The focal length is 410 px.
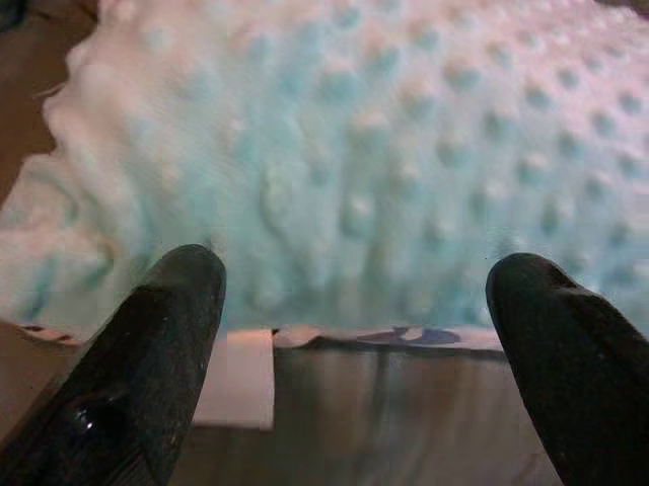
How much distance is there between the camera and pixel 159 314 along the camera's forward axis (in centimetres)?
7.1

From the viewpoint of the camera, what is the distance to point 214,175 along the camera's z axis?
0.113m

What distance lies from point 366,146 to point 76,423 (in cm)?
9.4

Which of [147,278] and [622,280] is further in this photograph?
[622,280]

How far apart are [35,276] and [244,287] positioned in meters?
0.058

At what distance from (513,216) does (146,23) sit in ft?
0.401

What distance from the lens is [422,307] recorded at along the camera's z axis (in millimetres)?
133

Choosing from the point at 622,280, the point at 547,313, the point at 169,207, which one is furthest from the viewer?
the point at 622,280

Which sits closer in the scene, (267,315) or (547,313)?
(547,313)

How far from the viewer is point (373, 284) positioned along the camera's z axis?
0.128 meters

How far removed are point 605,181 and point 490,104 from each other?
0.152 feet

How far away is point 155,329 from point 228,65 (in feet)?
0.259

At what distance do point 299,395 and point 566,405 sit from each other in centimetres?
13.2

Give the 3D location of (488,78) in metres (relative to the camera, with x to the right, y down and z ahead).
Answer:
(0.050, -0.052, 0.129)

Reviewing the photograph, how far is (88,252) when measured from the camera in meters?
0.116

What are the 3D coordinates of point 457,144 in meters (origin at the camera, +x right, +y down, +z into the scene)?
(0.039, -0.030, 0.124)

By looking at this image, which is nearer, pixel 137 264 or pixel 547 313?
pixel 547 313

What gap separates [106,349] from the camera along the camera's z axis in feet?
0.208

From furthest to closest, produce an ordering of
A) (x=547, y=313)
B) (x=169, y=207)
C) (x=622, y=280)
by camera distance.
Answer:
(x=622, y=280), (x=169, y=207), (x=547, y=313)

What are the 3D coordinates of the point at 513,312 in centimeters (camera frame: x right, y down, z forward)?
(4.1, 1.5, 9.1)

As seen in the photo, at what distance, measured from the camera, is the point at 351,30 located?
0.411ft

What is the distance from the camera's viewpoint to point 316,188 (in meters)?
0.119

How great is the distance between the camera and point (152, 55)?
0.114 metres
